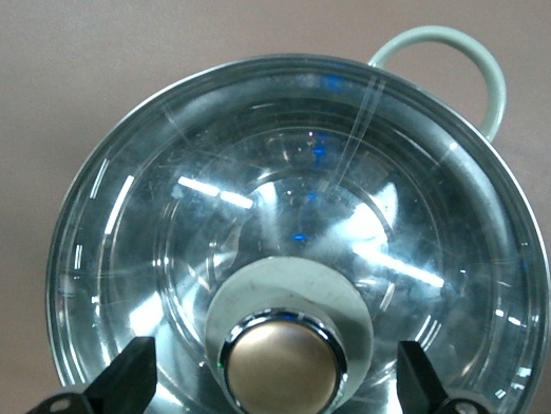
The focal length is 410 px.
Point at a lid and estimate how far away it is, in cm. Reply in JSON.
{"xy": [289, 207], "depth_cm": 21.3}
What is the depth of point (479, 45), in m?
0.306
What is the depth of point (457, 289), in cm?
20.3
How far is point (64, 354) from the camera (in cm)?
20.0
